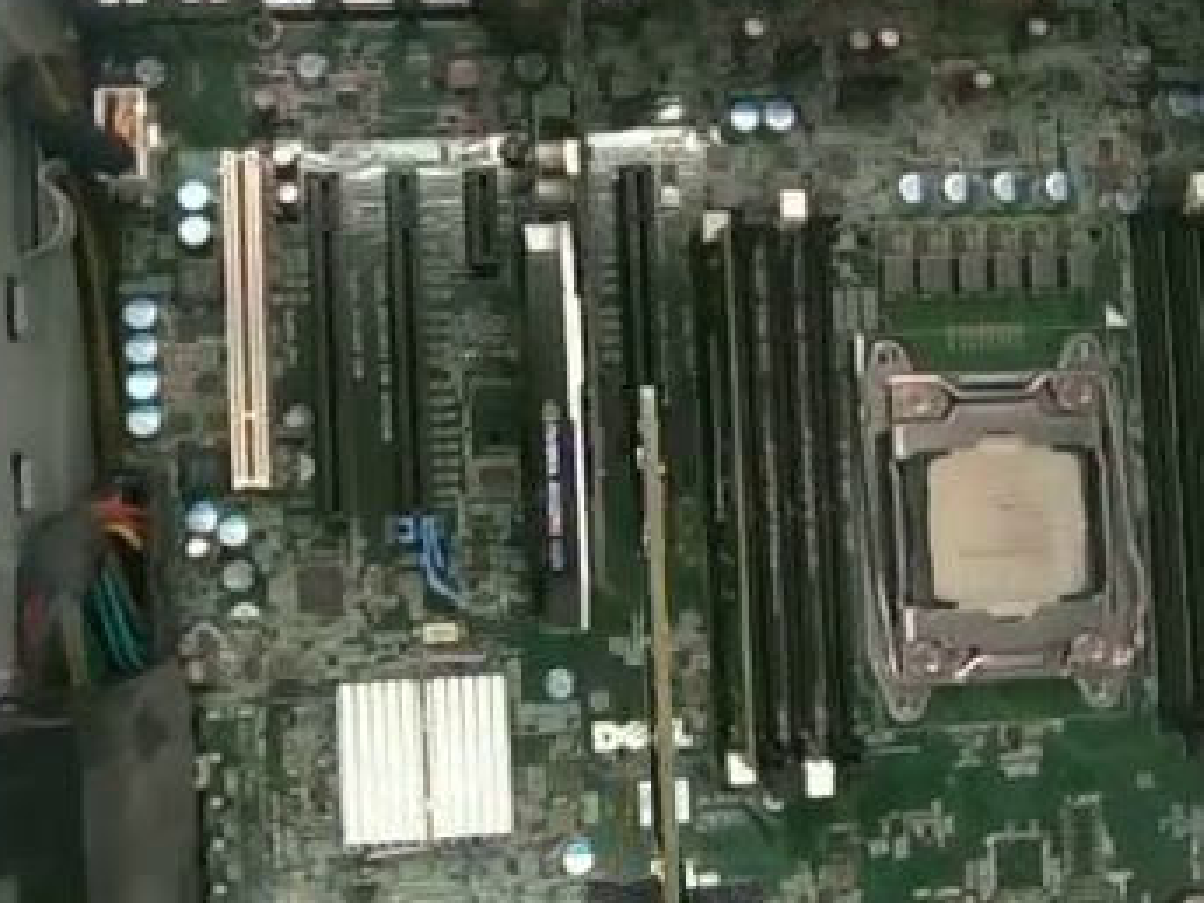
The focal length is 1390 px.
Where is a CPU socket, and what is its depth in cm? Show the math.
Location: (995, 470)
Opposite edges: (998, 375), (1008, 676)
Span in pixels = sqrt((1008 - 998)**2 + (676 - 375)**2) = 301 px
Real span ~ 8.1 cm
Distance from the camera = focal length * real span / span in pixels = 1390 * 8.1 / 301 = 37.4 cm
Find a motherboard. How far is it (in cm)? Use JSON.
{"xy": [715, 449], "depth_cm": 36.8}
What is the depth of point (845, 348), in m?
0.378
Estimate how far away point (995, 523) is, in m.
0.372
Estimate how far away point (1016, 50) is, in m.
0.386
